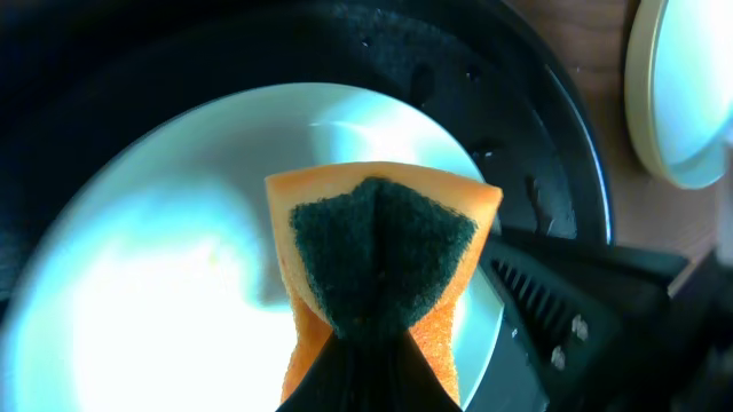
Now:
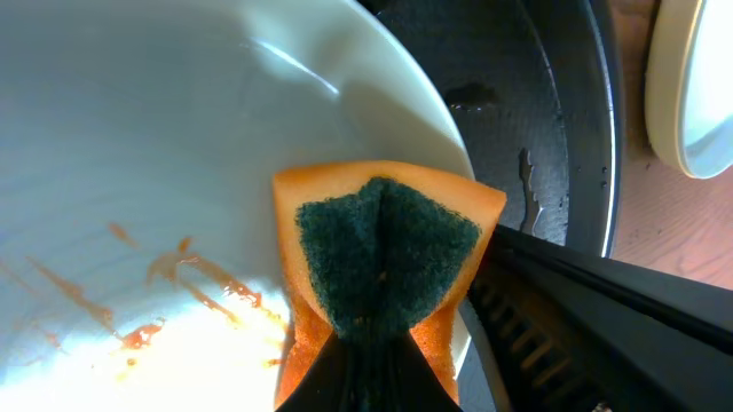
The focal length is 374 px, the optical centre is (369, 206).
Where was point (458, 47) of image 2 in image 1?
[473, 116]
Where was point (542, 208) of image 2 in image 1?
[552, 221]
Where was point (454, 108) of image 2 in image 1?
[473, 155]
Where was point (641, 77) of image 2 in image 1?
[622, 115]
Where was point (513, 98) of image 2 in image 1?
[516, 144]
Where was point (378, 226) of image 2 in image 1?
moved
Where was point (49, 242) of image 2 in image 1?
[262, 245]
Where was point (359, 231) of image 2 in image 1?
moved
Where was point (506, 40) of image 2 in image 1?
[506, 107]
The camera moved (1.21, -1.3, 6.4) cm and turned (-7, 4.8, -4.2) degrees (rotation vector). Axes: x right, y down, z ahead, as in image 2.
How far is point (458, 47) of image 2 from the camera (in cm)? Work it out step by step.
Same point in image 1: (473, 116)
Lens distortion: small
Without the rotation = (473, 116) rotated by (7, -4.8, 4.2) degrees = (451, 75)
Parallax in y = 75 - 47 = 28 px
Pixels from centre = 75 - 206 = -131 px
Depth = (focal length * move down - pixels from centre * move ahead) / parallax = (374 * (-1.3) - (-131) * 6.4) / 28 = (-486.2 - (-838.4)) / 28 = 352.2 / 28 = 12.6 cm
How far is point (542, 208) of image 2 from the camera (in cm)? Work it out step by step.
Same point in image 1: (552, 221)
Lens distortion: small
Without the rotation = (552, 221) rotated by (7, -4.8, 4.2) degrees = (515, 187)
Parallax in x = 515 - 542 = -27 px
Pixels from centre = 515 - 369 = 146 px
Depth = (focal length * move right - pixels from centre * move ahead) / parallax = (374 * 1.21 - 146 * 6.4) / (-27) = (452.54 - 934.4) / (-27) = -481.86 / (-27) = 17.8 cm
